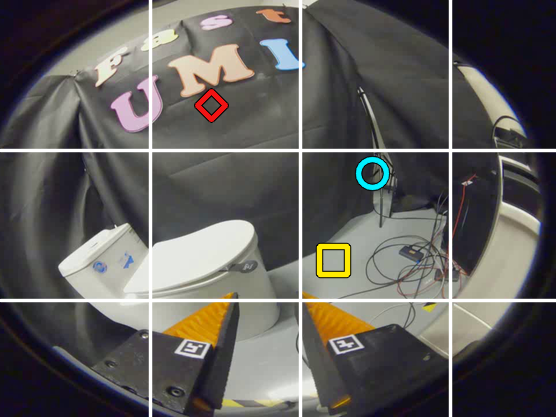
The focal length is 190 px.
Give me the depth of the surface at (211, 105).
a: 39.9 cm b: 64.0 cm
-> b
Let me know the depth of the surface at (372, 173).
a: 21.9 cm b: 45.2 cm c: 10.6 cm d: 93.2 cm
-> d
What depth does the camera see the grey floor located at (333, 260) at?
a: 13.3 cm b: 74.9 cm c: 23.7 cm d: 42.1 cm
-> b
